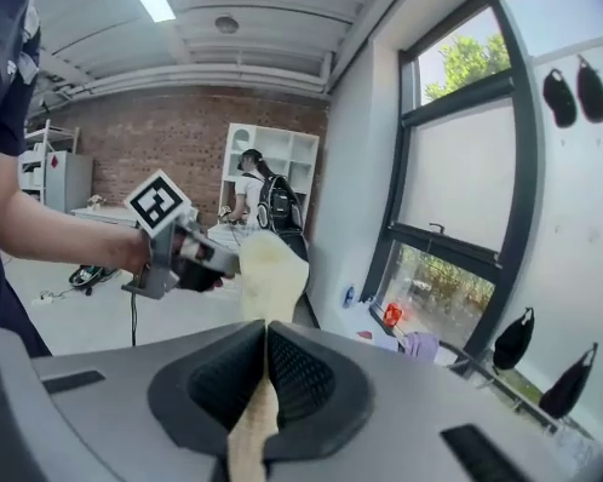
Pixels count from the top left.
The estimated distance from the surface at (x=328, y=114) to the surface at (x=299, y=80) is 0.64 m.
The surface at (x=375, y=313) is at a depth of 1.38 m.
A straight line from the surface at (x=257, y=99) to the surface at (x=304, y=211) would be 1.60 m long.
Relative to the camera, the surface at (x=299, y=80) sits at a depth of 1.65 m.
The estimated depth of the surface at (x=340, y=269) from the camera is 1.47 m.
